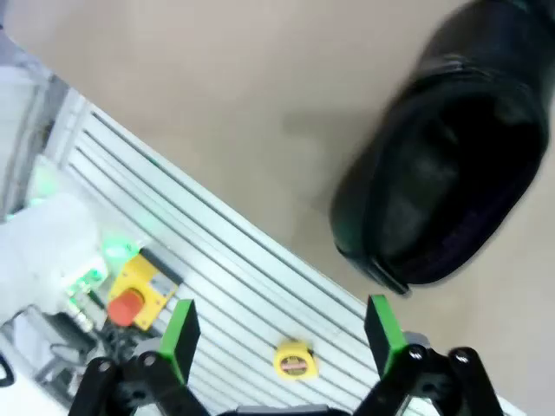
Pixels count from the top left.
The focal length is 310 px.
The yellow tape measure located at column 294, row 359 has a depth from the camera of sixteen inches.
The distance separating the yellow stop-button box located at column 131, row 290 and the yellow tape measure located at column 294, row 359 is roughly ten inches.
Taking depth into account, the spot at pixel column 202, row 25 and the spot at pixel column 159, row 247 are twelve inches apart.
